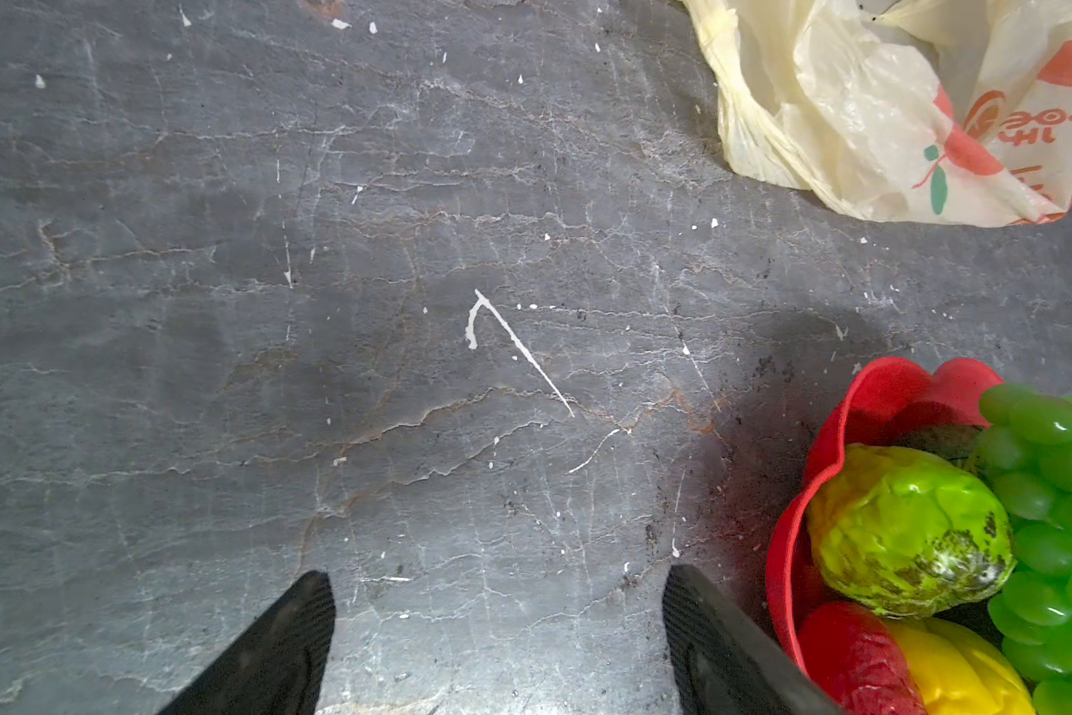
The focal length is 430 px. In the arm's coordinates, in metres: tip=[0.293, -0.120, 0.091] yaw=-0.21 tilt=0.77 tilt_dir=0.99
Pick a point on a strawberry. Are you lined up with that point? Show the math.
Strawberry: pixel (850, 669)
Spot straight below the gripper: (428, 545)
Error right in the image ≈ 0.170 m
Error up in the image ≈ -0.050 m
Image right, in the arm's axes = (cos(yaw), sin(yaw)) = (cos(-0.21), sin(-0.21)) = (0.978, -0.208)
Image up, in the arm's axes = (-sin(yaw), cos(yaw)) = (0.208, 0.978)
Move = error right × image right + error up × image up = 0.170 × (0.978, -0.208) + (-0.050) × (0.208, 0.978) = (0.156, -0.084) m
Target = tip + move = (0.293, -0.120) + (0.156, -0.084) = (0.449, -0.204) m
Distance to move = √(0.156² + (-0.084)²) = 0.177 m
Lined up (within 0.02 m)? 0.177 ≥ 0.02, so no
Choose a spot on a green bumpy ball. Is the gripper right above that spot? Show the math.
Green bumpy ball: pixel (904, 535)
Spot straight below the gripper: (428, 545)
Error right in the image ≈ 0.198 m
Error up in the image ≈ -0.001 m
Image right, in the arm's axes = (cos(yaw), sin(yaw)) = (cos(-0.21), sin(-0.21)) = (0.978, -0.208)
Image up, in the arm's axes = (-sin(yaw), cos(yaw)) = (0.208, 0.978)
Move = error right × image right + error up × image up = 0.198 × (0.978, -0.208) + (-0.001) × (0.208, 0.978) = (0.193, -0.042) m
Target = tip + move = (0.293, -0.120) + (0.193, -0.042) = (0.486, -0.162) m
Distance to move = √(0.193² + (-0.042)²) = 0.198 m
Lined up (within 0.02 m)? 0.198 ≥ 0.02, so no
